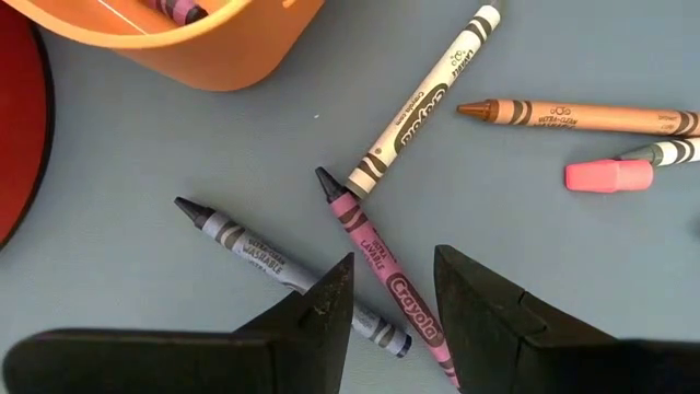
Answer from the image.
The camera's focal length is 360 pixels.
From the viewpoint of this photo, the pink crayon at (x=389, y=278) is 121mm away.
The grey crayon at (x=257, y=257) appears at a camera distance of 120mm.
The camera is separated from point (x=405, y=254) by 127mm.
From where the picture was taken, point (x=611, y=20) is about 132mm away.
